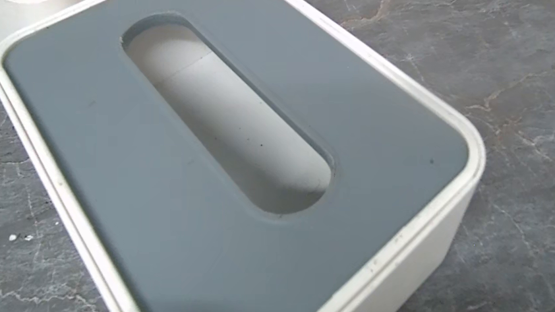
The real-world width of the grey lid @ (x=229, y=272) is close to 0.114 m.
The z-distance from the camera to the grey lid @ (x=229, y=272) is 0.127 m.
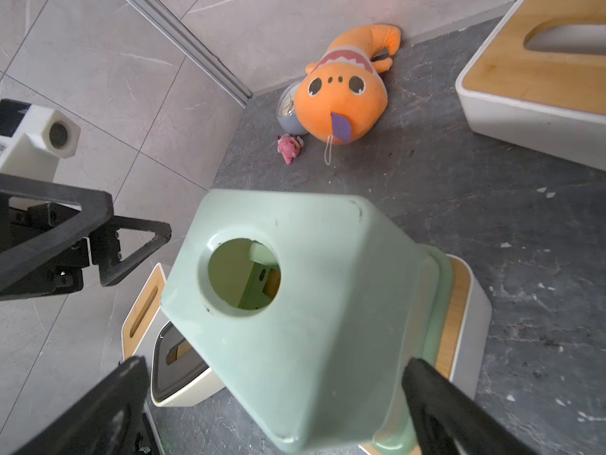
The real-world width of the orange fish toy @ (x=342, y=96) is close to 0.108 m.
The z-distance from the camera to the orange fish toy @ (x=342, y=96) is 0.334 m.
